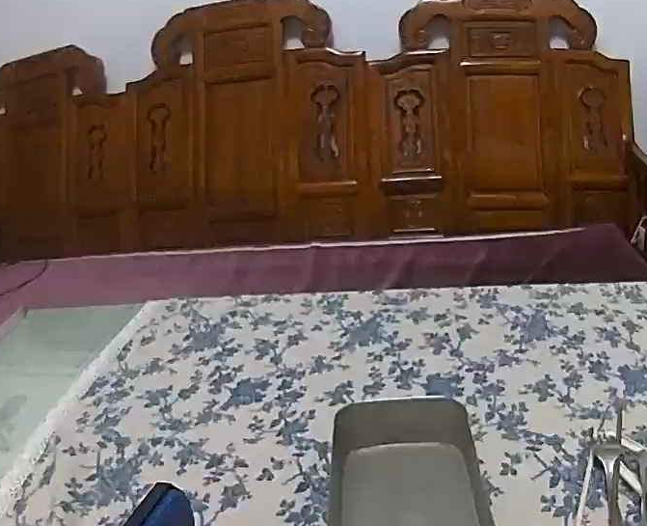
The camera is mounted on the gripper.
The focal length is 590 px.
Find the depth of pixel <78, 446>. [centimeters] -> 61.4
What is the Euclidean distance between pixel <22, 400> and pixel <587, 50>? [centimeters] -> 149.4
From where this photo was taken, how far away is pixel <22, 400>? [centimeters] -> 73.3
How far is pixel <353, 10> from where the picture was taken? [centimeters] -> 151.6
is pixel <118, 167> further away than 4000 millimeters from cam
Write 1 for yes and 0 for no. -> 0
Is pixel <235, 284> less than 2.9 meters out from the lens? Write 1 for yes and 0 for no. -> 1
